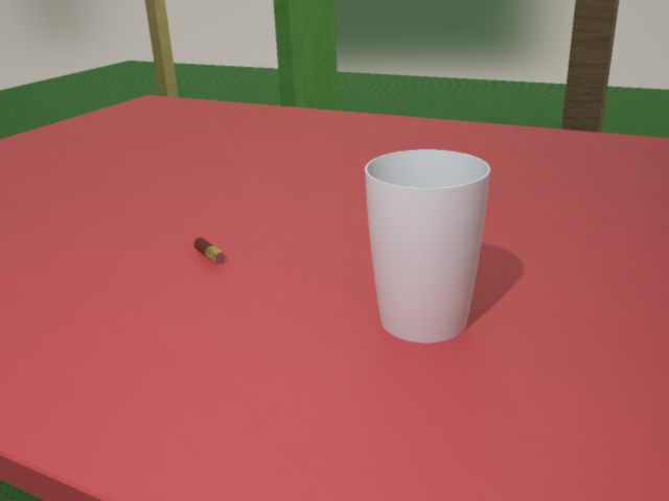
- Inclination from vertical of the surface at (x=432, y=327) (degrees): 7°
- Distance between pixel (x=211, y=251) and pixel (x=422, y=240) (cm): 28.0 centimeters
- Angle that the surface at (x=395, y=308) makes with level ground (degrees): 83°
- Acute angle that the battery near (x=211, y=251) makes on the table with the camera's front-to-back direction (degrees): 35°
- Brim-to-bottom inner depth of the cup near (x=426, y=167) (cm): 13.6 centimeters
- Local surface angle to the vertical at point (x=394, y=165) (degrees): 1°
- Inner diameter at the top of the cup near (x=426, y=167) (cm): 9.5 centimeters
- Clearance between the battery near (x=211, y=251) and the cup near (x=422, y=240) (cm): 19.2 centimeters
